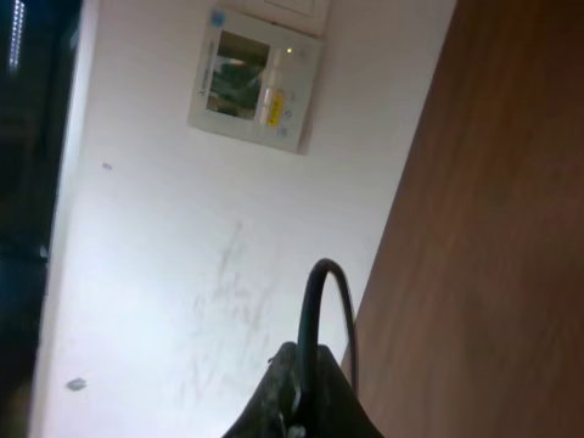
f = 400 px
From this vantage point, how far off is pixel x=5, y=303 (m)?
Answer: About 3.179m.
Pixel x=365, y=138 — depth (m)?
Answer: About 0.468m.
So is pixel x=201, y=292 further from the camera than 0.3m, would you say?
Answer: Yes.
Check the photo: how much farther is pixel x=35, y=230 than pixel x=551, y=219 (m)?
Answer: About 2.949m.
